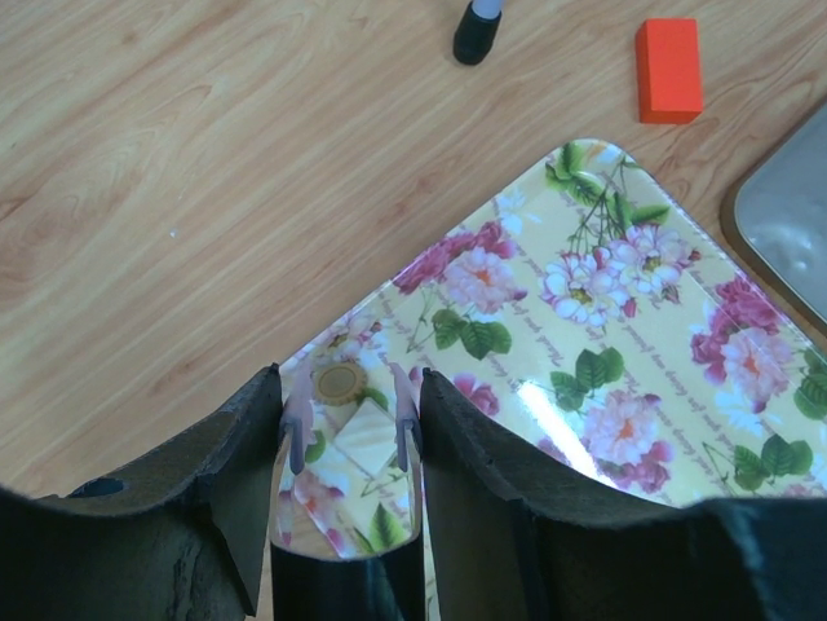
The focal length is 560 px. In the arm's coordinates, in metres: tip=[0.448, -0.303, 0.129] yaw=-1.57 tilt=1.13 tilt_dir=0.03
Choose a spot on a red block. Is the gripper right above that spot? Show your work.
Red block: at (667, 48)
Going straight down, the gripper lands at: (367, 409)
Error right in the picture ≈ 0.147 m
Error up in the picture ≈ 0.173 m
Picture right, in the arm's axes = (cos(yaw), sin(yaw)) = (cos(-1.57), sin(-1.57)) = (0.001, -1.000)
Picture up, in the arm's axes = (-sin(yaw), cos(yaw)) = (1.000, 0.001)
Move = error right × picture right + error up × picture up = 0.147 × (0.001, -1.000) + 0.173 × (1.000, 0.001) = (0.173, -0.147) m
New position = tip + move = (0.448, -0.303) + (0.173, -0.147) = (0.621, -0.450) m
Distance to move = √(0.173² + (-0.147)²) = 0.227 m
Lined up (within 0.02 m)? 0.227 ≥ 0.02, so no
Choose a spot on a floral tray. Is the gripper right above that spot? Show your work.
Floral tray: at (576, 304)
Going straight down, the gripper lands at: (367, 409)
Error right in the picture ≈ 0.097 m
Error up in the picture ≈ 0.048 m
Picture right, in the arm's axes = (cos(yaw), sin(yaw)) = (cos(-1.57), sin(-1.57)) = (0.001, -1.000)
Picture up, in the arm's axes = (-sin(yaw), cos(yaw)) = (1.000, 0.001)
Move = error right × picture right + error up × picture up = 0.097 × (0.001, -1.000) + 0.048 × (1.000, 0.001) = (0.048, -0.097) m
New position = tip + move = (0.448, -0.303) + (0.048, -0.097) = (0.496, -0.400) m
Distance to move = √(0.048² + (-0.097)²) = 0.108 m
Lined up (within 0.02 m)? 0.108 ≥ 0.02, so no
